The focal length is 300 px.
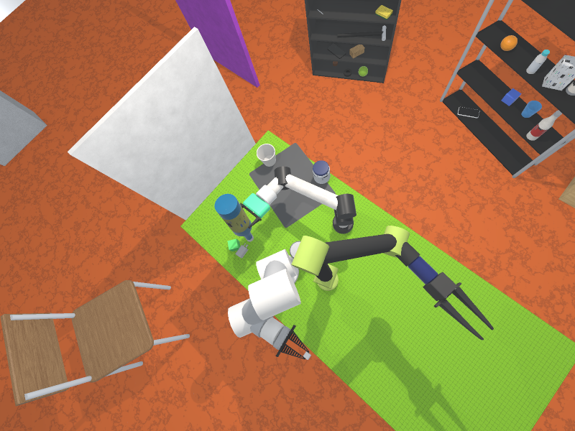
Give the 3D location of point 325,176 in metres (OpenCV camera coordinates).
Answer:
(0.161, -0.164, 1.238)

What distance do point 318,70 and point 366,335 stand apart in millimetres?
2229

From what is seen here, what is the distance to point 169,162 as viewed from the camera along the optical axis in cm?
138.8

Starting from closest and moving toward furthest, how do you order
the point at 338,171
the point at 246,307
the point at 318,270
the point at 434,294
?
the point at 318,270 < the point at 434,294 < the point at 246,307 < the point at 338,171

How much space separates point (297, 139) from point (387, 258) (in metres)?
1.495

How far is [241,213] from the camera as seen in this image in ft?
3.240

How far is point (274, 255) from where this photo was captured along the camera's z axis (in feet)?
3.602

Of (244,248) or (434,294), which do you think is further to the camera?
(244,248)

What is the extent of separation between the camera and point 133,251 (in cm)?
234.6

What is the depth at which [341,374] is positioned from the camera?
3.540 ft

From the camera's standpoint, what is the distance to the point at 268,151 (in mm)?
1365

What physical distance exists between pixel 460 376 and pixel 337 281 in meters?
0.516

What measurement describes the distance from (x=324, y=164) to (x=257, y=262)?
0.488 metres

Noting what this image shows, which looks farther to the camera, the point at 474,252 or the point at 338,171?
the point at 338,171

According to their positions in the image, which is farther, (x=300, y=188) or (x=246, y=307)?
(x=300, y=188)

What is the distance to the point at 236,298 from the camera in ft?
6.906

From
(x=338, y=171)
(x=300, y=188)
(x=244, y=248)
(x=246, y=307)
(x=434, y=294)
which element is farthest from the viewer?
(x=338, y=171)

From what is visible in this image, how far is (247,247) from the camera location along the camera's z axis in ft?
4.193

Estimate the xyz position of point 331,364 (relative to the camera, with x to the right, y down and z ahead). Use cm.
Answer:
(16.4, 55.2, 109.4)

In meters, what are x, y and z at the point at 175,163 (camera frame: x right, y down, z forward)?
(-0.538, -0.251, 1.423)

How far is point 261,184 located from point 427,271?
0.811m

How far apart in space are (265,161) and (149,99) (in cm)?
50.6

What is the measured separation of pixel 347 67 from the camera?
251.1cm
